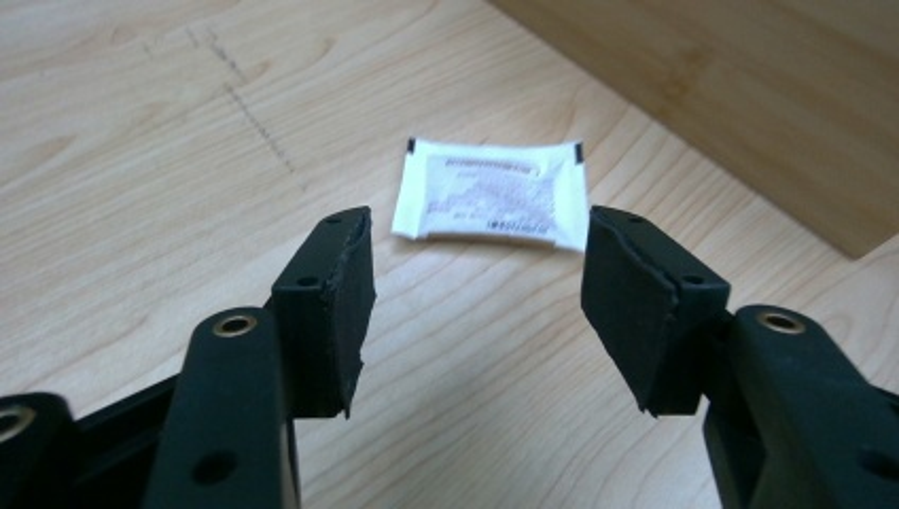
(1) Give a pixel on a sachet, and its distance along the optical axis in centimeters.
Solution: (488,191), 16.3 centimetres
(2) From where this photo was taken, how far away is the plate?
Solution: I don't see the plate anywhere in the frame.
